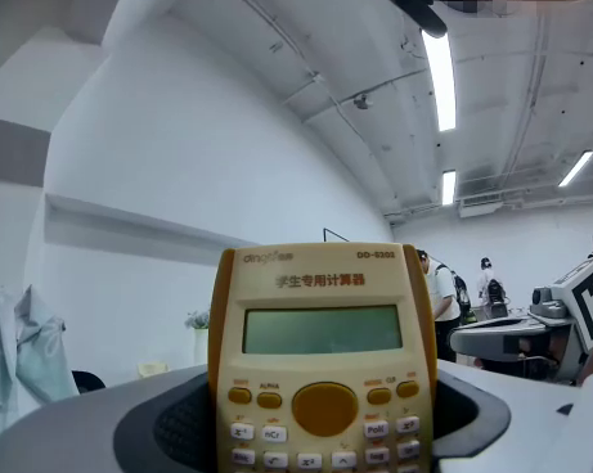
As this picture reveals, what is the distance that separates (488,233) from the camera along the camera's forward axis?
11.238 ft

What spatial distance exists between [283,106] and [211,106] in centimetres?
97.8

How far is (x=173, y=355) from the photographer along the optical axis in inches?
31.64

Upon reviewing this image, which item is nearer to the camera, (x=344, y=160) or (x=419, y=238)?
(x=344, y=160)

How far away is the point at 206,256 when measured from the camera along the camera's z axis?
1.122m

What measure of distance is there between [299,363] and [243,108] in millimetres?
1757

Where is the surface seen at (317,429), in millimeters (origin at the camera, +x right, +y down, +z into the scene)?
(6, 80, 57)

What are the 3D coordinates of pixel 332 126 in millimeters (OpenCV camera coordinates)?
(417, -1387, 2279)

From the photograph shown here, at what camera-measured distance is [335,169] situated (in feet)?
8.595

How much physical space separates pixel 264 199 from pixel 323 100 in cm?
138.6

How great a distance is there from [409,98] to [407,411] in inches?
114.75

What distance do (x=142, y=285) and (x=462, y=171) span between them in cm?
495.3

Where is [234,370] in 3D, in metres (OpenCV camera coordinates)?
(-0.028, 0.056, 0.069)

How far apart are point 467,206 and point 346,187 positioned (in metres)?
3.285

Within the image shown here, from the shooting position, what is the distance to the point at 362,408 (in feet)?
0.191

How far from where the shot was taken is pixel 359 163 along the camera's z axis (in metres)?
2.932

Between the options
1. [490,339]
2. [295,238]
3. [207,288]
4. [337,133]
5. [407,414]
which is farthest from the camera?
[337,133]

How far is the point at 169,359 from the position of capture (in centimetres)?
78.1

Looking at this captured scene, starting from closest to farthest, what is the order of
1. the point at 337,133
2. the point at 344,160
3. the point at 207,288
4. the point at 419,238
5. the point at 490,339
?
1. the point at 490,339
2. the point at 207,288
3. the point at 337,133
4. the point at 344,160
5. the point at 419,238

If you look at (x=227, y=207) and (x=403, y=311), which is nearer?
(x=403, y=311)

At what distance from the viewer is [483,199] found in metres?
3.333

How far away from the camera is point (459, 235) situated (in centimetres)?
386.0

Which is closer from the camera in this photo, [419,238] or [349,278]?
[349,278]
